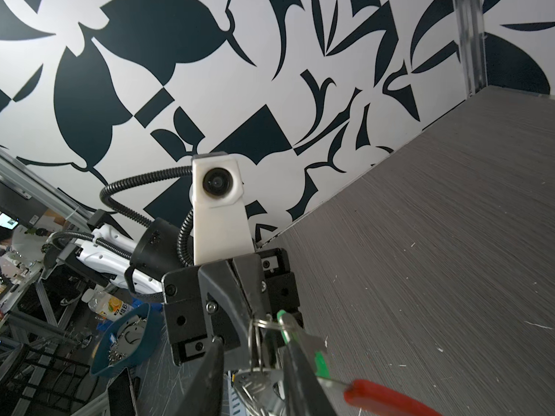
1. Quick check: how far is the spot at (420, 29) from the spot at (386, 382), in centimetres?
Around 69.6 centimetres
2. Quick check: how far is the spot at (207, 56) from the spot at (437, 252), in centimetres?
Around 58.1 centimetres
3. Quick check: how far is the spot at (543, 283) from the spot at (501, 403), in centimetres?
Around 16.5 centimetres
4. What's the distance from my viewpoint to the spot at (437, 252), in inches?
Around 18.6 inches
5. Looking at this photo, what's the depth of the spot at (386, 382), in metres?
Around 0.391 metres
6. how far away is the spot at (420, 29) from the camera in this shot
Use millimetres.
Around 614 millimetres
